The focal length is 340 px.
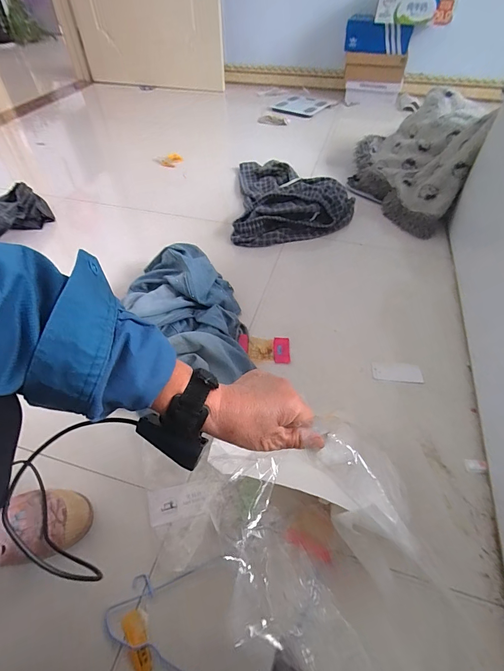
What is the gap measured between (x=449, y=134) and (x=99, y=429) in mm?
1251

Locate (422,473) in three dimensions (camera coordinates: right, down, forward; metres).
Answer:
(0.274, 0.222, 0.546)

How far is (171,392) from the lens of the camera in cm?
29.8

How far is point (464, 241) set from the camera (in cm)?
99.0

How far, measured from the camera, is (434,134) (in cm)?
108.5

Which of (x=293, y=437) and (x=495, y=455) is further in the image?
(x=495, y=455)

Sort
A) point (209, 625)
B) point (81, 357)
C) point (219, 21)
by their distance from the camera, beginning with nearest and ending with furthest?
point (81, 357), point (209, 625), point (219, 21)

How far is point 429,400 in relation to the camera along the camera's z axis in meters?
0.656

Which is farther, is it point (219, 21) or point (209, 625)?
point (219, 21)

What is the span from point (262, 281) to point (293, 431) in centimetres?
63.0

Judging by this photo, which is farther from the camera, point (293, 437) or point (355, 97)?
point (355, 97)

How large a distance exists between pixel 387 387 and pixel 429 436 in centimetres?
11.3

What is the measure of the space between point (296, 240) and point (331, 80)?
1.652 meters

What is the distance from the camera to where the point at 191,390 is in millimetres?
304

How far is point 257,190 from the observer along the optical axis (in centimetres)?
121.0

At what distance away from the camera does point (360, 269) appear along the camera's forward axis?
92.5 centimetres

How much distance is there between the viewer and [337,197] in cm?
102.7

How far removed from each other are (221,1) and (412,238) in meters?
2.017

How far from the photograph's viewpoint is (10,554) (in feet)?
1.513

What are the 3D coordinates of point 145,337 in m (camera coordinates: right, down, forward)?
(-0.095, 0.002, 0.301)

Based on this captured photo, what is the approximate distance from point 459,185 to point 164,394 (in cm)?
106.2

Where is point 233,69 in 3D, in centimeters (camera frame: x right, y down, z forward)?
(-10.9, -156.9, 199.6)

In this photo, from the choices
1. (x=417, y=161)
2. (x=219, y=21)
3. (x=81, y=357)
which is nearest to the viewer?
(x=81, y=357)
